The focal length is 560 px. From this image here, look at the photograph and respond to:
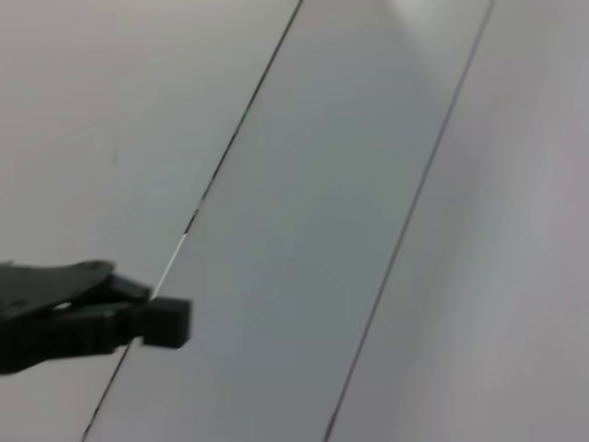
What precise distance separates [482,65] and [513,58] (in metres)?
0.038

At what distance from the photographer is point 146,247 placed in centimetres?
87.9

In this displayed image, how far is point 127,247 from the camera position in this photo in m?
0.858

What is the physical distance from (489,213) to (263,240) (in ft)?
1.062

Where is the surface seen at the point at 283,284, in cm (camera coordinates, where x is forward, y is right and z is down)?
(73.8, -2.2, 8.3)

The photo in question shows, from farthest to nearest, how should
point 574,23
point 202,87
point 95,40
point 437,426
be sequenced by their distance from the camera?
point 202,87, point 95,40, point 574,23, point 437,426

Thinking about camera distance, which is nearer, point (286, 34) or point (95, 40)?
point (95, 40)

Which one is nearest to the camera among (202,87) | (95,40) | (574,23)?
(574,23)

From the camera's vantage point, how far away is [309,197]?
78.6 cm

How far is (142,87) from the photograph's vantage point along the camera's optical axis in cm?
85.3

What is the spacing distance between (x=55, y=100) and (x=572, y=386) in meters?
0.708

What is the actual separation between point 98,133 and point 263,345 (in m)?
0.391

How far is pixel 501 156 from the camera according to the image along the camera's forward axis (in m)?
0.637

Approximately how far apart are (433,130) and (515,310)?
0.869ft

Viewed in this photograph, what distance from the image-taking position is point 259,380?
690mm

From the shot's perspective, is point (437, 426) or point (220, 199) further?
point (220, 199)

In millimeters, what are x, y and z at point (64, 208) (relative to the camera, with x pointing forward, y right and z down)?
(791, -332, -19)

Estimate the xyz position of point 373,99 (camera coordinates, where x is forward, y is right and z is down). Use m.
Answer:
(0.803, 0.104, -0.176)

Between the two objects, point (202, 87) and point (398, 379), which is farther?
point (202, 87)

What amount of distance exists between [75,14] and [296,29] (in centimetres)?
38.4

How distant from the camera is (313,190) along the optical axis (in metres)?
0.789

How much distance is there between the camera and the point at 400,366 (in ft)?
1.933

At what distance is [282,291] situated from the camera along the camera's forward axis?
2.411ft
